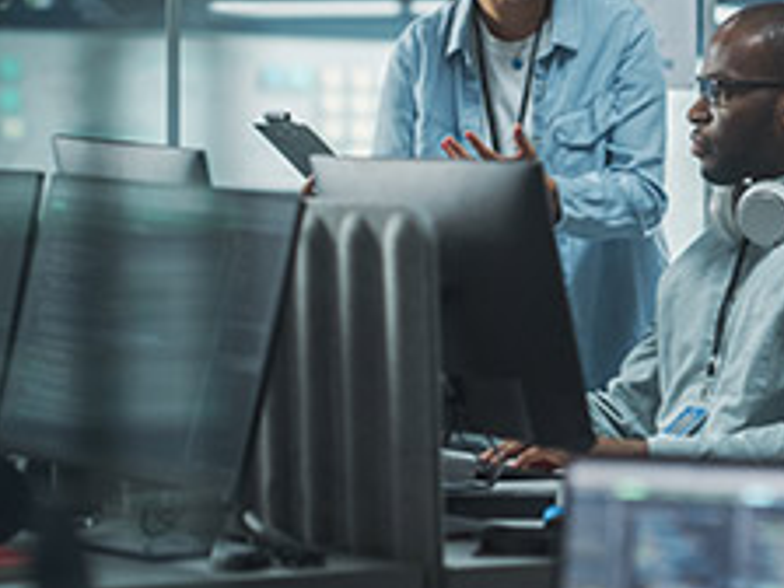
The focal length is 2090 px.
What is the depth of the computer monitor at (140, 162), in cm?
283.4
